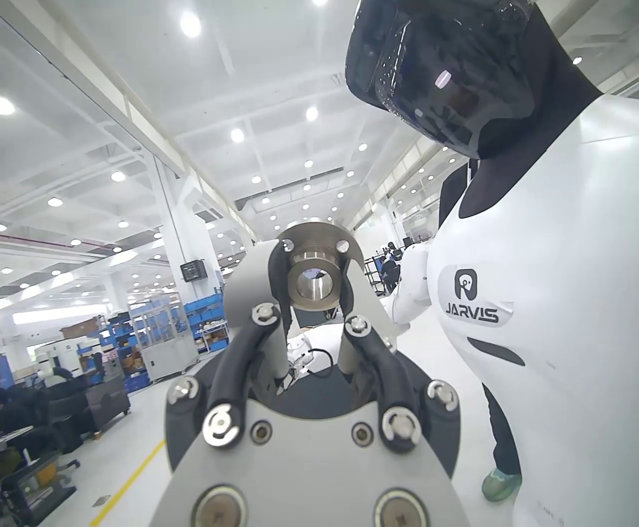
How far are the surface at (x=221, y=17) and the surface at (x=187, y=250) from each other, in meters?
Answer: About 4.692 m
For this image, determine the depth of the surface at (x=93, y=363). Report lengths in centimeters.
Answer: About 365.9 cm
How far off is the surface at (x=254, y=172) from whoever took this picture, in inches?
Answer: About 278.0 in
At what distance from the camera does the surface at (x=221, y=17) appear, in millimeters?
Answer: About 3539 mm
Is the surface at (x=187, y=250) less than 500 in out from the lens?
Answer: Yep
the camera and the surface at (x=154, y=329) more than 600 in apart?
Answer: Nope
